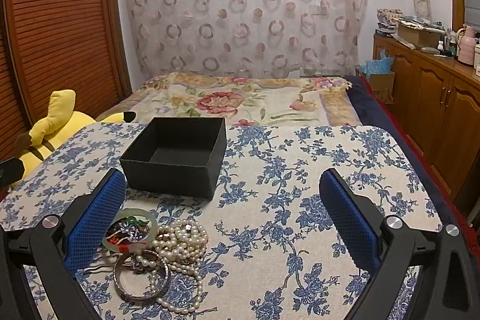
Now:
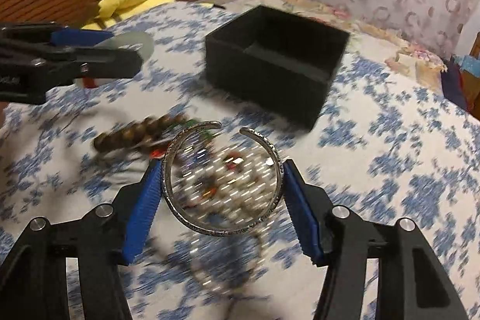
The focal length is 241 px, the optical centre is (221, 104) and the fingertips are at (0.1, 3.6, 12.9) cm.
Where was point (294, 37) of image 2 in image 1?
[184, 135]
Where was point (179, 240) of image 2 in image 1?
[146, 291]
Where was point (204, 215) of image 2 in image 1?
[154, 271]
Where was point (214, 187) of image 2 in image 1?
[155, 253]
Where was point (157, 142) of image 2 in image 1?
[111, 236]
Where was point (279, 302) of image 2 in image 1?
[224, 309]
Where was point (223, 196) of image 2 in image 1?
[162, 257]
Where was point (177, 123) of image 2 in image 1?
[121, 221]
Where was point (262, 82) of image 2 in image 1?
[165, 180]
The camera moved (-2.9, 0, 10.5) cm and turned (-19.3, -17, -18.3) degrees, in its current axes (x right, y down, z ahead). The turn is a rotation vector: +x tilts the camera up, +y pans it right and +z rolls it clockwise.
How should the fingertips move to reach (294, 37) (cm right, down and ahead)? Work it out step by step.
In image 1: (184, 135)
Lens distortion: too large to triangulate
Depth by eye ≈ 29.8 cm
Right of the camera ≈ 9.6 cm
Down from the camera ≈ -8.9 cm
Offset = (right, down, depth) - fingertips = (9.6, -8.9, 29.8) - (0.1, 3.6, 12.9) = (9.5, -12.5, 16.9) cm
Would closing now pinch that exact spot? no
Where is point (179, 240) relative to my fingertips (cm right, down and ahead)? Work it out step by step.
In image 1: (146, 291)
Lens distortion: too large to triangulate
Depth by eye ≈ 14.4 cm
Right of the camera ≈ -2.9 cm
Down from the camera ≈ 9.3 cm
Offset = (right, down, depth) - fingertips = (-2.9, 9.3, 14.4) - (0.1, 3.6, 12.9) = (-3.0, 5.7, 1.5) cm
Would closing now pinch that exact spot? no
